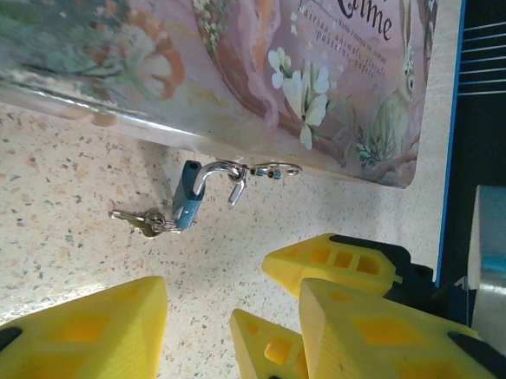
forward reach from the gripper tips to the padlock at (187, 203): 7 cm
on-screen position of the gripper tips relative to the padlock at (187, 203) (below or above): below
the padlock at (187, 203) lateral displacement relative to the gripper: left: 2 cm
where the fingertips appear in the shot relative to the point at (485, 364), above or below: above
